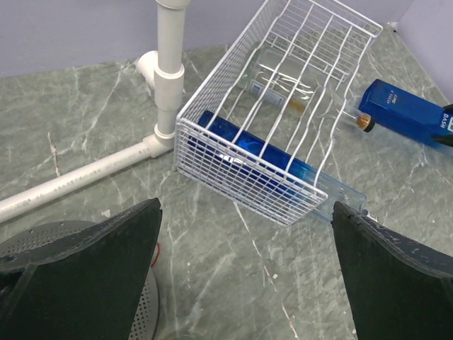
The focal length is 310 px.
In the picture, would the blue bottle at pixel (341, 193) be moved right or left to get to the rack at pixel (247, 175)?
left
Would the fingertips end up short of the rack at pixel (247, 175) if the gripper moved forward exactly 0.3 metres? Answer yes or no.
no
In the direction the gripper is pointing, would moving 0.1 metres leave the fingertips short of the blue bottle at pixel (341, 193)? Answer yes or no.
yes
